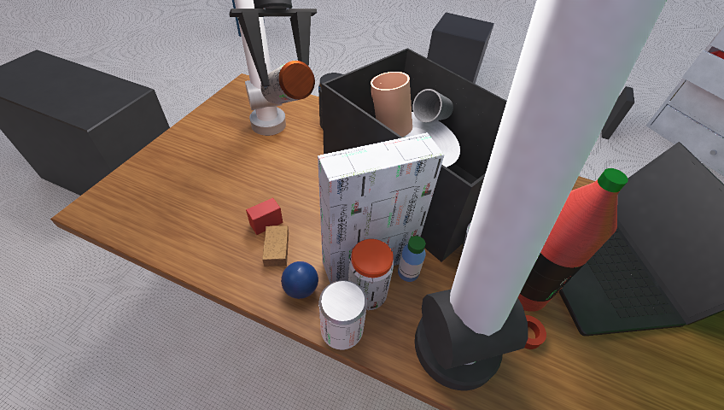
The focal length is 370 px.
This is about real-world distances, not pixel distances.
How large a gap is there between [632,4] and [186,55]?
268.9 cm

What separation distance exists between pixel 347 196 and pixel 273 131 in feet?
1.721

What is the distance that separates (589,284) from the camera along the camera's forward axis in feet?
2.380

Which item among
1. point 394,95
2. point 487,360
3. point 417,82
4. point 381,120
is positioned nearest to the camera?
point 487,360

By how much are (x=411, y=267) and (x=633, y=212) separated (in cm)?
52.3

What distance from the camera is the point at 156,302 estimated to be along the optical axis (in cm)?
130.4

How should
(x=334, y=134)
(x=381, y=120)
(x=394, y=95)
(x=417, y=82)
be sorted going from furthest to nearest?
(x=417, y=82), (x=334, y=134), (x=381, y=120), (x=394, y=95)

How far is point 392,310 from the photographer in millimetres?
679

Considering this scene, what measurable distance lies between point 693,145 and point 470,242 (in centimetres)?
229.6

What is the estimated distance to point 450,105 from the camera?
835mm

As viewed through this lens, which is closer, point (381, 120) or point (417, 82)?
point (381, 120)

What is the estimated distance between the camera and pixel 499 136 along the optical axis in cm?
35.9

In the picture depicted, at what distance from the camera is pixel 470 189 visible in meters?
0.591

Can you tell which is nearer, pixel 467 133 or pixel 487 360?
pixel 487 360

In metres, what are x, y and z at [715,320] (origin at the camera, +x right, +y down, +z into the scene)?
(0.670, 0.219, 0.702)

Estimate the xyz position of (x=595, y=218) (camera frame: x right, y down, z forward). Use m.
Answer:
(0.320, 0.018, 0.509)

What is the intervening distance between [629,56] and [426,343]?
484mm

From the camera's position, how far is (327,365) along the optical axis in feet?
3.933

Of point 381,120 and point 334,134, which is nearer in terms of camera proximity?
point 381,120

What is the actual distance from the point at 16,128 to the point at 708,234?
206.7 centimetres

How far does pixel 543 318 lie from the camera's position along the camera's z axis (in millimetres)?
686

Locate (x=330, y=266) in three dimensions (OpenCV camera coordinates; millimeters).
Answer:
(-55, 109, 654)

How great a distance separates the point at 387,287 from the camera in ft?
2.091
